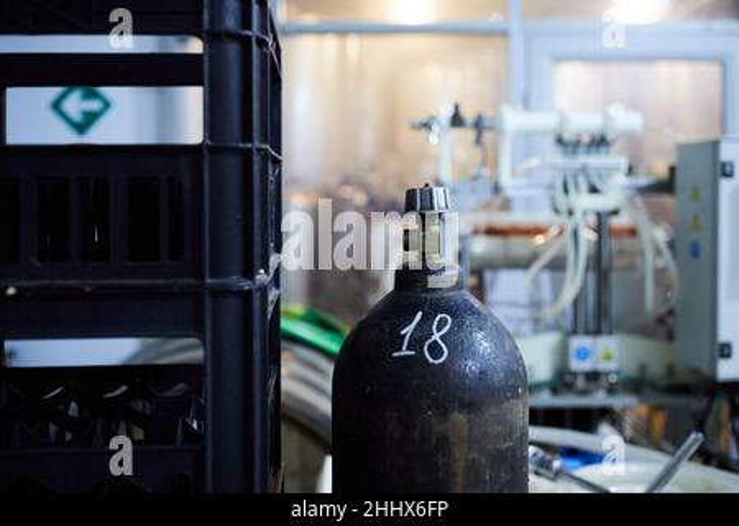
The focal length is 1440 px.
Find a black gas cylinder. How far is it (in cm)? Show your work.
Position in the image: (431, 383)
Edge pixels: (427, 186), (431, 489)
Size in the image = √((431 - 427)² + (489 - 186)²) = 303 px
Actual size ≈ 24.9 cm
Distance = focal length · actual size / size in the image = 1440 · 24.9 / 303 = 118.3 cm
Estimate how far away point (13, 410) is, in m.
1.302
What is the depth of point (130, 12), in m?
1.232
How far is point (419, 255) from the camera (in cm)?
125.6
